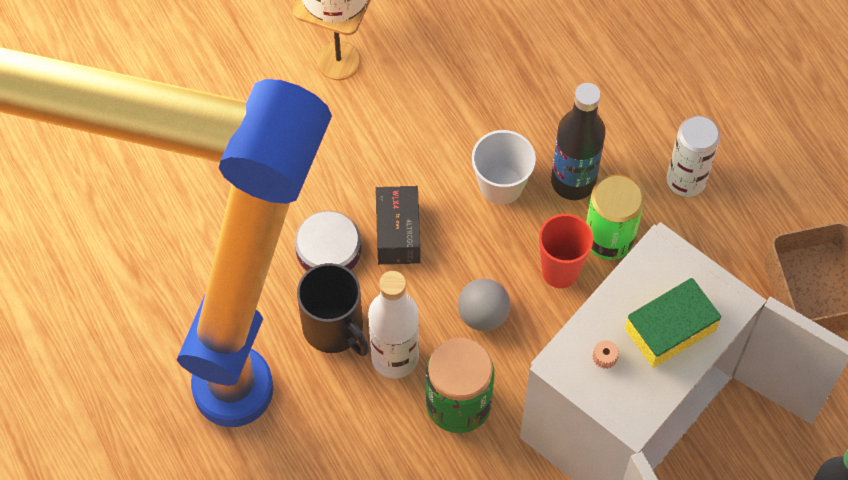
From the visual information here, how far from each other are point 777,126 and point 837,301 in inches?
10.31

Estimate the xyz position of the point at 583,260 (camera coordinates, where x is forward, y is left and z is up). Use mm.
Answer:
(2320, -198, -25)

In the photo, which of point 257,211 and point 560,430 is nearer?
point 257,211

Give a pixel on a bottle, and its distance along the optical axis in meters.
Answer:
[579, 146], 2.320 meters

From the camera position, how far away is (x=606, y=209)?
230.9 centimetres

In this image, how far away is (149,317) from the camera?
7.807 feet

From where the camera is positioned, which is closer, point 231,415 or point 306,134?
point 306,134

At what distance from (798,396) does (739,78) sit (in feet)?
1.59

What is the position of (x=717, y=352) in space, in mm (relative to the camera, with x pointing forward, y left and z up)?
(2107, -332, -127)

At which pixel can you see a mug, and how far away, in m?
[331,309], 2.380 m

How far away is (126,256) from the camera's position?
2416mm

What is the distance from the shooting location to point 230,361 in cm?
214.4

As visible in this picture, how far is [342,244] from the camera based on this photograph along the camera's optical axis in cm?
238.5

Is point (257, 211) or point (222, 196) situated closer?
point (257, 211)

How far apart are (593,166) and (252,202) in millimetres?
756

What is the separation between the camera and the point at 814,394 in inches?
88.27

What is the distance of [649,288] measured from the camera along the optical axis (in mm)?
2140

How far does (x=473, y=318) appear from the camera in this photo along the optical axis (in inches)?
91.56

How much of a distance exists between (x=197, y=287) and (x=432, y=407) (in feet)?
1.17
